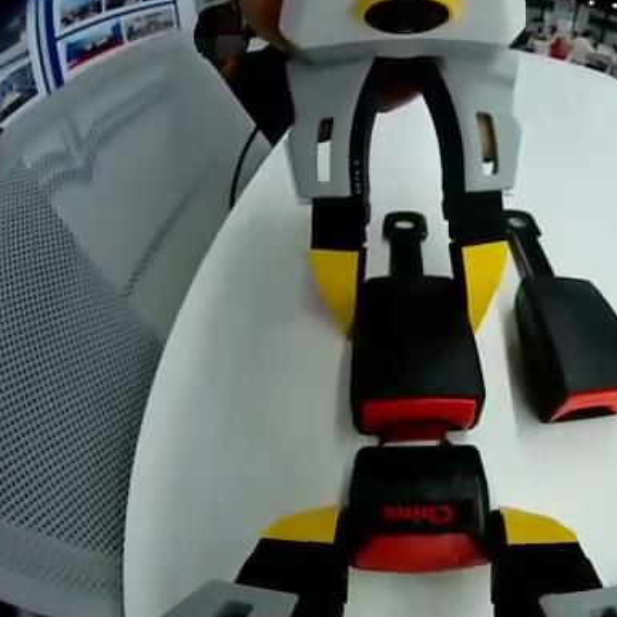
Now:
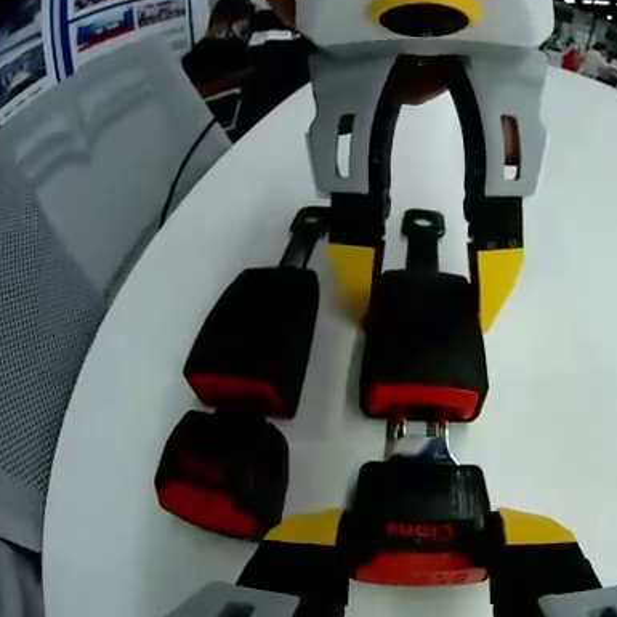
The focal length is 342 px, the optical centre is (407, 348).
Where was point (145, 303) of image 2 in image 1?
[224, 320]
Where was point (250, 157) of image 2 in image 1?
hidden
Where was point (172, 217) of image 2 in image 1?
[229, 221]
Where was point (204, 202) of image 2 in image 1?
[266, 205]
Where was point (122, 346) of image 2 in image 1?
[205, 373]
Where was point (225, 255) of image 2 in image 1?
hidden
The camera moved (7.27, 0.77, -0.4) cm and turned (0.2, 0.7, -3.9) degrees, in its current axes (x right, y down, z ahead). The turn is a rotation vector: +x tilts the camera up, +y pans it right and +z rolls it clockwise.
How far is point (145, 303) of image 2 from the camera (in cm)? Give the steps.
Match in image 1: (224, 320)
Lens distortion: too large to triangulate
Depth ≈ 18.3 cm
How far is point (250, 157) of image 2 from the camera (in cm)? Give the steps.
Match in image 1: hidden, so can't triangulate
Depth ≈ 29.3 cm
